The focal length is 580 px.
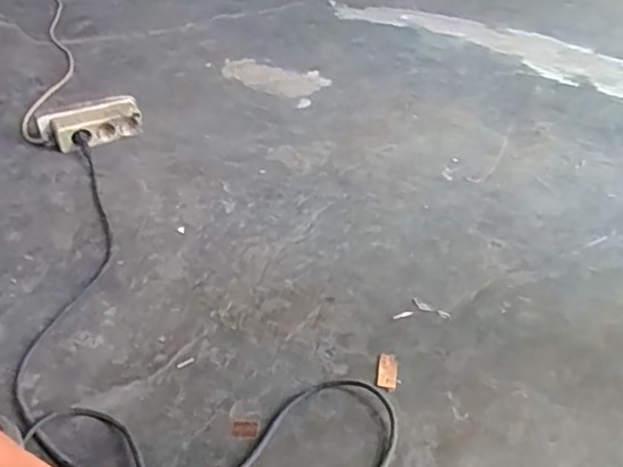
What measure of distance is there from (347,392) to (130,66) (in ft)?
3.61

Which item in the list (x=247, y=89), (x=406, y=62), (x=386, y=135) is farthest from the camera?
(x=406, y=62)

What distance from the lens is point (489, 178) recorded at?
1019mm

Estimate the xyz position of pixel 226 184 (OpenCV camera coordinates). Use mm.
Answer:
(-147, -84, 1005)

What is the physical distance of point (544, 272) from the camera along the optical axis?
0.83m

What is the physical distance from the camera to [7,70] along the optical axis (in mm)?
1366

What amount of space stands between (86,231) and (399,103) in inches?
28.70

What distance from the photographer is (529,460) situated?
1.956 feet

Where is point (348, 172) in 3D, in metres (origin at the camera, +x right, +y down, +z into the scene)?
(0.065, -0.109, 1.031)

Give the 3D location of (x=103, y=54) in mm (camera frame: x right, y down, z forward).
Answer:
(-538, -463, 1508)

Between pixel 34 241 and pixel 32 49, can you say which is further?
pixel 32 49

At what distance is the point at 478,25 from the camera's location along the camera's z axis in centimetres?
169.4

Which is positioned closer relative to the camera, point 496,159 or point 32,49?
point 496,159

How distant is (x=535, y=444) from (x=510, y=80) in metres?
1.01

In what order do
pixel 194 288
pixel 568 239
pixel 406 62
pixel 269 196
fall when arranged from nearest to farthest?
pixel 194 288, pixel 568 239, pixel 269 196, pixel 406 62

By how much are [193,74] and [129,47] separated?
0.849 ft

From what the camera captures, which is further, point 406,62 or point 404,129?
point 406,62

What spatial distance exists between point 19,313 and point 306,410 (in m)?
0.39

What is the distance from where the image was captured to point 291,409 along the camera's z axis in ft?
2.12

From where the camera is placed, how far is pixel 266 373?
2.235 feet

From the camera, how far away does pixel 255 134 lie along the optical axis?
1.16 metres

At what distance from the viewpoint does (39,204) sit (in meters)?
0.93

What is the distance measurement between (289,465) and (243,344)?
0.575ft
